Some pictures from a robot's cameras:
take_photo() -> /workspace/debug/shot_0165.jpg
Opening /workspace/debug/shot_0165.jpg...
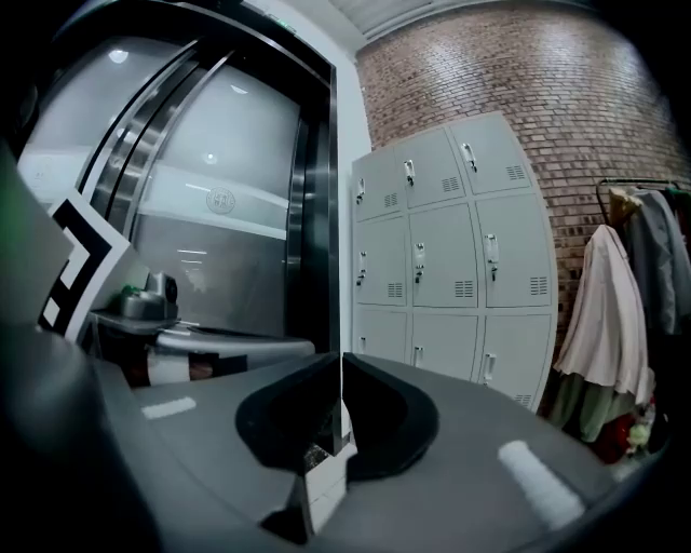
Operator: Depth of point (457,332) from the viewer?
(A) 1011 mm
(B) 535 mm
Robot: B
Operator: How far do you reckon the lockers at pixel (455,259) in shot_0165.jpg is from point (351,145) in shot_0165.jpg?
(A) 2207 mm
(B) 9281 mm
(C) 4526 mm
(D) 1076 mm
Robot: D
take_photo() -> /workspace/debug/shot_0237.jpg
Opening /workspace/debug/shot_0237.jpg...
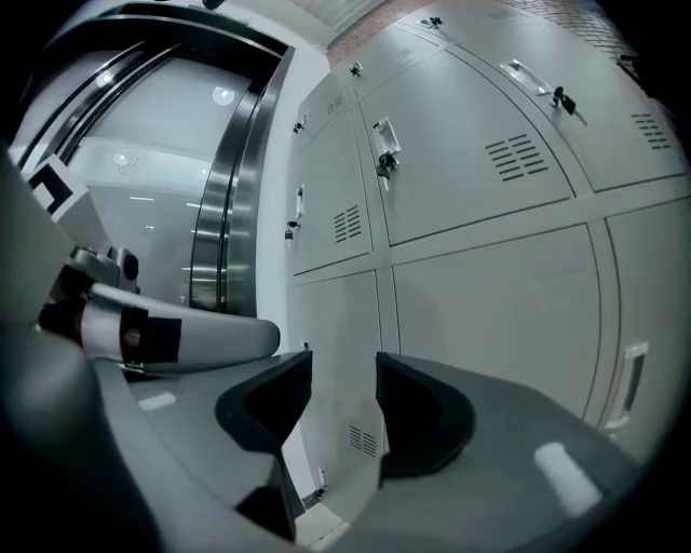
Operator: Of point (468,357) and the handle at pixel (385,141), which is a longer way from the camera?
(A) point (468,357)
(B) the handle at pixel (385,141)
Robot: B
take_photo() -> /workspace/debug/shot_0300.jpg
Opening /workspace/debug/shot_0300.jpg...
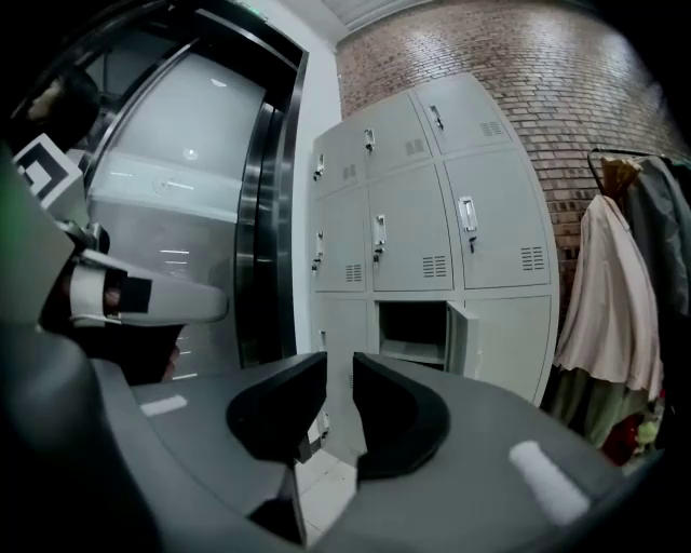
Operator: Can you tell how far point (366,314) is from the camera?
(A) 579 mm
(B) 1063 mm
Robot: A
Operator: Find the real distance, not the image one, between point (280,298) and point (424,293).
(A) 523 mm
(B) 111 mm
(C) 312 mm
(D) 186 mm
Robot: A
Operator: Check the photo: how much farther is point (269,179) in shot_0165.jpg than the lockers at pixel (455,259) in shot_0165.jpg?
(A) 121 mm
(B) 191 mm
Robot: B
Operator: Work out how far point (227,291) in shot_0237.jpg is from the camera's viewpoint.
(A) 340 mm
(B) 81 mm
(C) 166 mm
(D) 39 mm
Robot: A
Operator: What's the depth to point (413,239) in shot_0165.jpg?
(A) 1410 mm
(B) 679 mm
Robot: B
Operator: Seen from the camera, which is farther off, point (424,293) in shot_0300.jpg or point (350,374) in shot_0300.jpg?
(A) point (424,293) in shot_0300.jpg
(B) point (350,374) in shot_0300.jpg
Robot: B
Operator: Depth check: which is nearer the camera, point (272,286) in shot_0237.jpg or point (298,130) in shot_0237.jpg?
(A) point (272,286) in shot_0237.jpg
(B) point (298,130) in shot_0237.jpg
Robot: A
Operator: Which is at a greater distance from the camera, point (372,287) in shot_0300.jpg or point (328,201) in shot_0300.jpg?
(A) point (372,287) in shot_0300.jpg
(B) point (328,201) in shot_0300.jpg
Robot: B
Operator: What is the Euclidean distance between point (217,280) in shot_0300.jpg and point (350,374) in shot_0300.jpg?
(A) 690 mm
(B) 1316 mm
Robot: A
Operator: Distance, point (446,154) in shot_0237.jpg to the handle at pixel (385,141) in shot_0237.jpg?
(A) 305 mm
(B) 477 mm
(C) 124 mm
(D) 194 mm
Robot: C
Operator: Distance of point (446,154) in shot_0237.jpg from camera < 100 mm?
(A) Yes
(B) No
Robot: B
